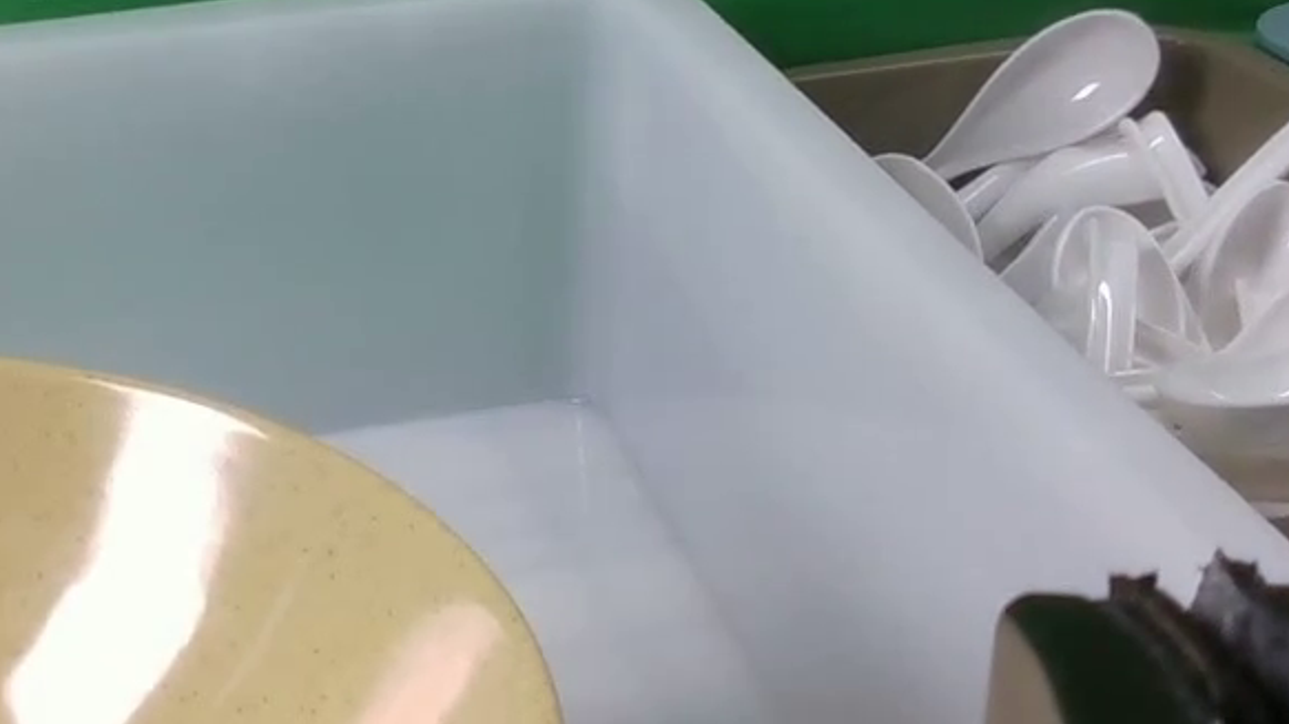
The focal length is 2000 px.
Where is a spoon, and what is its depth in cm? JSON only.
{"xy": [1075, 80], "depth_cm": 69.2}
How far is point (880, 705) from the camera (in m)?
0.46
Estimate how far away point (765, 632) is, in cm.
53.6
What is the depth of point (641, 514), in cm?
62.4
